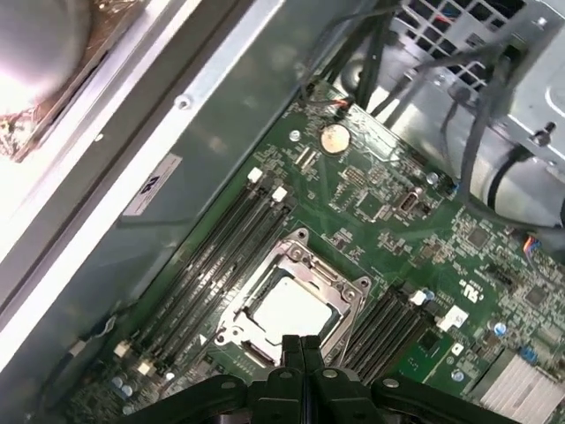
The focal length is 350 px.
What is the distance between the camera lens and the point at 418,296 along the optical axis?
0.228m

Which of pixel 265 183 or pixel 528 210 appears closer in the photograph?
pixel 265 183

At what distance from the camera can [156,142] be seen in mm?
99

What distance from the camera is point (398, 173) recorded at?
246 millimetres

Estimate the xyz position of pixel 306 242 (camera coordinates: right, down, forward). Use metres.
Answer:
(0.018, 0.019, 0.245)

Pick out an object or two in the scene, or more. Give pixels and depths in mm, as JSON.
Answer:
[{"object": "cpu", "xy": [286, 308], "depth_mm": 239}]

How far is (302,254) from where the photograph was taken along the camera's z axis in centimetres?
24.1

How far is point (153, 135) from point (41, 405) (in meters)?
0.204

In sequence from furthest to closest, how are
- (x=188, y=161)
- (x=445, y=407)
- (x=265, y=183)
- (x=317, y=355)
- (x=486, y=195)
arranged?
(x=486, y=195) → (x=265, y=183) → (x=188, y=161) → (x=317, y=355) → (x=445, y=407)

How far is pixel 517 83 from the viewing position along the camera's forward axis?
165mm

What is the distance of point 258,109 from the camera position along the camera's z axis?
7.61 inches

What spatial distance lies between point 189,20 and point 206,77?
1.6cm

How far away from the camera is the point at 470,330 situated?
24.6 centimetres

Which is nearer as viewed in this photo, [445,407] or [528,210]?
[445,407]

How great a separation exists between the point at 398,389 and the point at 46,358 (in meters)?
0.167

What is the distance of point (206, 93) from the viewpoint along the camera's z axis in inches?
3.90

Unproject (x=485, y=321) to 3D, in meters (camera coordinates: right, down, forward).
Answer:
(0.145, 0.074, 0.245)

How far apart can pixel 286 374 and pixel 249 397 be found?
1.4 centimetres
